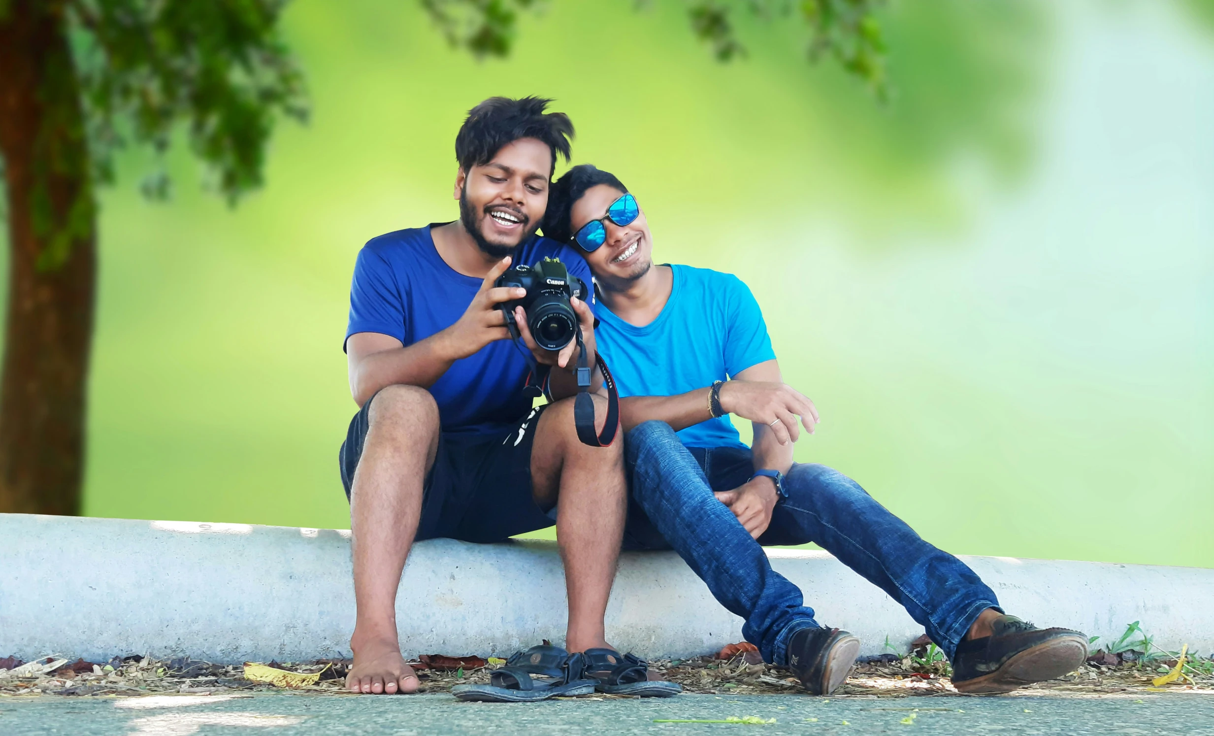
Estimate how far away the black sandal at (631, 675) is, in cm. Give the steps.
Edges: (584, 677), (680, 686)
Physical size ≈ 18.4 cm
Apparent size = √((680 − 584)² + (686 − 677)²) = 96 px
Focal length ≈ 1060 px
Depth = focal length × physical size / apparent size = 1060 × 18.4 / 96 = 203.2 cm
